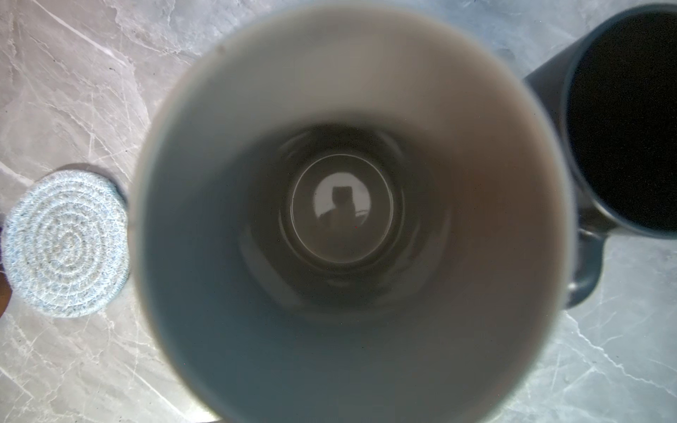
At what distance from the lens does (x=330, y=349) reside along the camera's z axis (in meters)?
0.083

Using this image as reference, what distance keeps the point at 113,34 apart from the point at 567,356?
44.1 cm

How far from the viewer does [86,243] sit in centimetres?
18.7

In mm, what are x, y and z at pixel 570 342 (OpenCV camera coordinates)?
(187, 100, 185)

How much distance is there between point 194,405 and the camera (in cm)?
18.8

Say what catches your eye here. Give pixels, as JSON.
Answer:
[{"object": "black cup", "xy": [622, 121]}]

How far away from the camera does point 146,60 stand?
0.198 m

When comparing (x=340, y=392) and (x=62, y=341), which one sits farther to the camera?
(x=62, y=341)

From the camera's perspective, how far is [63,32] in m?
0.200

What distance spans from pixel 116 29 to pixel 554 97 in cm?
30.4

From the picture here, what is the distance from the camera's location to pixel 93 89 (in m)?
0.198

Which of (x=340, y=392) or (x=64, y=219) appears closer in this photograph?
(x=340, y=392)

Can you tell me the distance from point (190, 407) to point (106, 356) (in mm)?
78

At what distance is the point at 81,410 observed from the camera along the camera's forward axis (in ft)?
0.622

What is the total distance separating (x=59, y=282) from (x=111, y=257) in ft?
0.150

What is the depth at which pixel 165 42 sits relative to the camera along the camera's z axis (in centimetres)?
19.8

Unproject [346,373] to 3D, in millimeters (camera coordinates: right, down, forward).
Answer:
(5, 47, 71)
